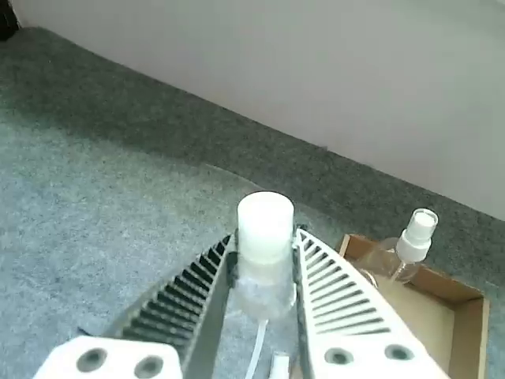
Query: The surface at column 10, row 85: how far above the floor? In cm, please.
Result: 0.0
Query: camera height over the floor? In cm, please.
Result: 37.1
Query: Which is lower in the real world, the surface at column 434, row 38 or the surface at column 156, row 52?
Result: surface at column 156, row 52
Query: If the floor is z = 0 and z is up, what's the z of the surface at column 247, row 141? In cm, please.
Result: 0.0
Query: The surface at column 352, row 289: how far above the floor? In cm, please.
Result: 27.8
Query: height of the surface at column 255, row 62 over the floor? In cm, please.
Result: 8.8
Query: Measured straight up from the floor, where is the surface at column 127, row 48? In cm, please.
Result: 3.2
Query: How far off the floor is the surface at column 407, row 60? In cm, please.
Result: 15.6
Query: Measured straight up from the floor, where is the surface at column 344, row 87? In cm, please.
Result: 10.0
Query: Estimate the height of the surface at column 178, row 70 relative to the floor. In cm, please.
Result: 3.1
